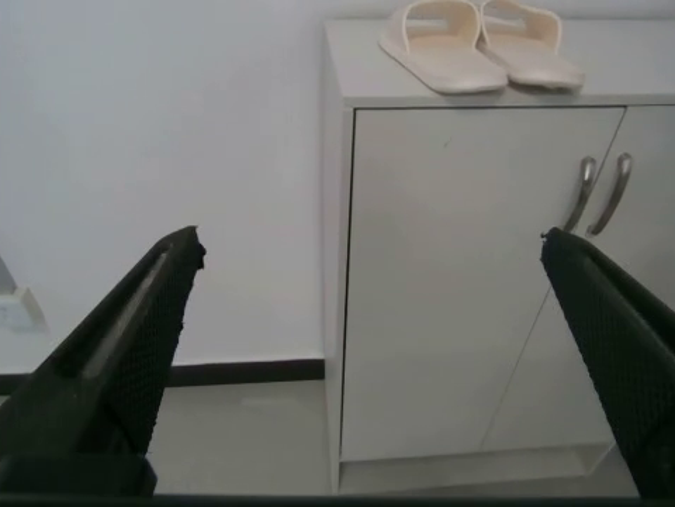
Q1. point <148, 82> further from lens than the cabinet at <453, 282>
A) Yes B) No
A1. A)

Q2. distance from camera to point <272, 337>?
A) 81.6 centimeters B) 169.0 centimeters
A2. A)

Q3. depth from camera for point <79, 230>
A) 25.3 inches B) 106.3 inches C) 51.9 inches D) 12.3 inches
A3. A)

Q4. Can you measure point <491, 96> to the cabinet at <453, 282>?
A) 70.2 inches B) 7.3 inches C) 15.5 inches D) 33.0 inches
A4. B)

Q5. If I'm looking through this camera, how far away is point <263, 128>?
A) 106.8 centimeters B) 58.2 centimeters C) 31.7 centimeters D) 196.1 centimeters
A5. B)

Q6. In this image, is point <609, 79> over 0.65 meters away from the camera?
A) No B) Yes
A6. A)

